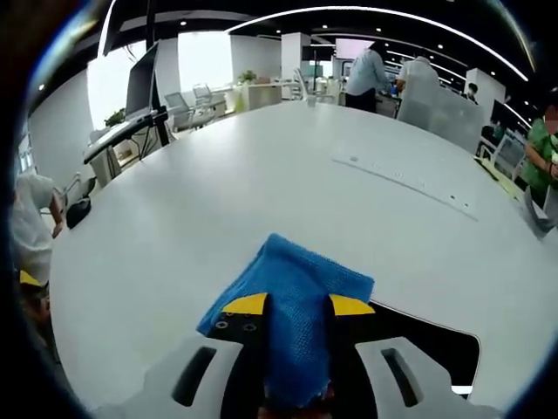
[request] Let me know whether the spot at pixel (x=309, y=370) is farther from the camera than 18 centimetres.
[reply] No
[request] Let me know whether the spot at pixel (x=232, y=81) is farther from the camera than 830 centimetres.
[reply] No
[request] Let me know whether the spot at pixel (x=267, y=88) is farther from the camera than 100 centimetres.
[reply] Yes
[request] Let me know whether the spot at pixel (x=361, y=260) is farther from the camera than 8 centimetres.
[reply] Yes
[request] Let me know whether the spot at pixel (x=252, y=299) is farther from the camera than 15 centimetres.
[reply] No
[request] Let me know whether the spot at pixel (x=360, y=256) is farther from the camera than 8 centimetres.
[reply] Yes
